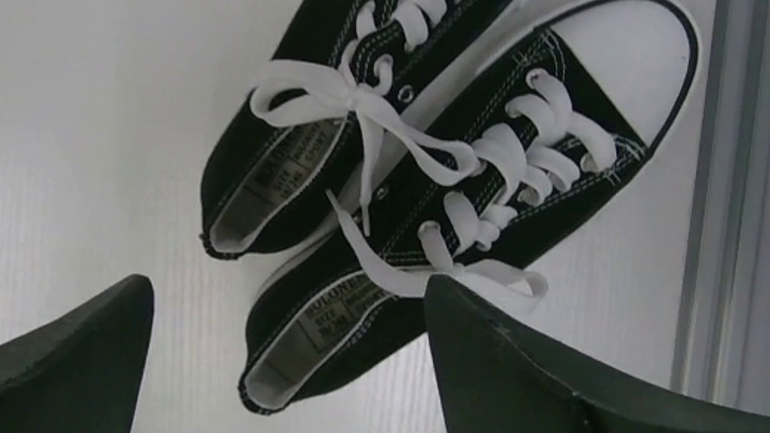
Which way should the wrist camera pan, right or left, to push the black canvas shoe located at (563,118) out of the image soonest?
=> left
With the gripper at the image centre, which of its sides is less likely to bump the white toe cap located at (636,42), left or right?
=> left
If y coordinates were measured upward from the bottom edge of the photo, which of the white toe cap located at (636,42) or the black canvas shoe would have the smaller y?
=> the black canvas shoe
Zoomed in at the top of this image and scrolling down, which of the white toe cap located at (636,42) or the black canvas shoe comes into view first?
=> the white toe cap
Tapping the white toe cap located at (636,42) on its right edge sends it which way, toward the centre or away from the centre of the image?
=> toward the centre
